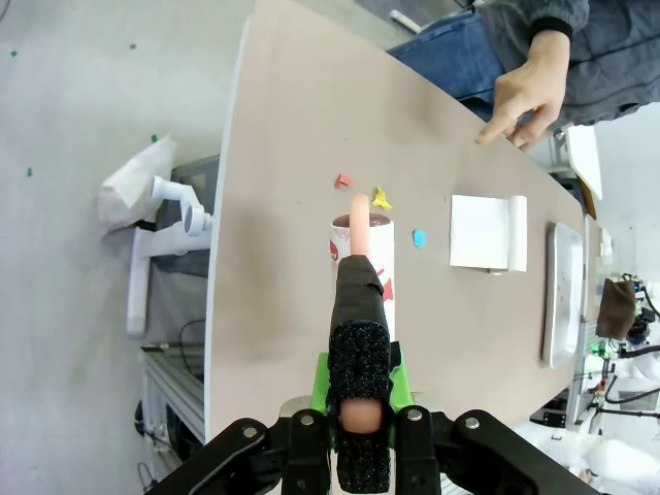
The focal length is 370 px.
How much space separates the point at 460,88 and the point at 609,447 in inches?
40.60

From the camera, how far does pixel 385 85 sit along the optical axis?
1.425ft

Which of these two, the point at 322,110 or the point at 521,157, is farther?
the point at 521,157

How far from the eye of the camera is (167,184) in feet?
1.541

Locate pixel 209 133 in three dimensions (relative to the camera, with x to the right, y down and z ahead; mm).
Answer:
(-415, -412, 1204)

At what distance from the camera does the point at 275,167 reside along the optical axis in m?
0.337

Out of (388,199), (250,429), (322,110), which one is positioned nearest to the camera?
(250,429)

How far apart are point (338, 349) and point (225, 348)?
0.211m

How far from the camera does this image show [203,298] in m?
1.175

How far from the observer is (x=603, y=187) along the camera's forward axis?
299.7cm

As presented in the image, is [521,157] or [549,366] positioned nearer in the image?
[521,157]

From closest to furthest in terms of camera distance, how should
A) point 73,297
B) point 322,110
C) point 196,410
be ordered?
1. point 322,110
2. point 196,410
3. point 73,297

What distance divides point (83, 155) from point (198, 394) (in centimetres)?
81.1

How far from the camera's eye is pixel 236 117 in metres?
0.312

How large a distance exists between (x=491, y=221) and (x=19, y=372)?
123.0cm

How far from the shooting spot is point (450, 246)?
0.509 m

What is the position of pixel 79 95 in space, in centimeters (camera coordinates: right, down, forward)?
(-78.1, -49.2, 91.3)

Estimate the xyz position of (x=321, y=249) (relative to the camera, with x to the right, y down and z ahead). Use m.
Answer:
(-0.009, -0.004, 0.367)

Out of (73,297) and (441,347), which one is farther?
(73,297)

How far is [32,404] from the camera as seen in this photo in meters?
0.788

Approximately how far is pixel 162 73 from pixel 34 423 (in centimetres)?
120.2

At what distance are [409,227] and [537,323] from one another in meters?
0.508

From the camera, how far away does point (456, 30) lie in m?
0.669
